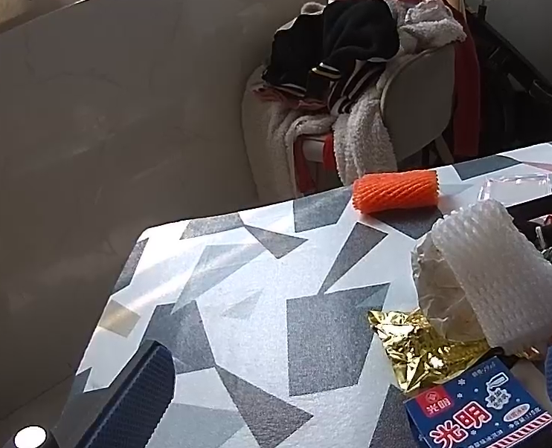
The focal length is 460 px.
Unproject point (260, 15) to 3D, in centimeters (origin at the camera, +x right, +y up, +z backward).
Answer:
(-6.5, 64.2, -132.1)

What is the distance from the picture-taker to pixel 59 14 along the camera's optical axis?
103.6cm

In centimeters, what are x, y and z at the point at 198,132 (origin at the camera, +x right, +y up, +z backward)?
(-23.8, 27.0, -134.5)

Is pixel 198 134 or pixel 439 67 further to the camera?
pixel 198 134

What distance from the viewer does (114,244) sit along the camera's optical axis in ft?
4.32

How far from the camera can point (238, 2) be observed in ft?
4.18

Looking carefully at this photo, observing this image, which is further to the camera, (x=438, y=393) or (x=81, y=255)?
(x=81, y=255)

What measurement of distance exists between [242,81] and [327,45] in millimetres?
352

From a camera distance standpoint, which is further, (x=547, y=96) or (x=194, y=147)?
(x=194, y=147)

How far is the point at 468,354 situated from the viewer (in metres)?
0.35

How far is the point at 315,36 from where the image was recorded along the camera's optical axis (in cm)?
117.5

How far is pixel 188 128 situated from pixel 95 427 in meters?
1.30

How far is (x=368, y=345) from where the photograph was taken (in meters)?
0.42

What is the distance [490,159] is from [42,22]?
112.5 centimetres

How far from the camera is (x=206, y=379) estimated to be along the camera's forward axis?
1.465 ft

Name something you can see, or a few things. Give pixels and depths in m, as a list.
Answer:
- blue box (479, 423): 0.269 m
- gold wrapper (419, 356): 0.359 m

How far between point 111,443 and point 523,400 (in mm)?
285

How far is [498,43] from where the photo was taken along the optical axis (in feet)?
3.92
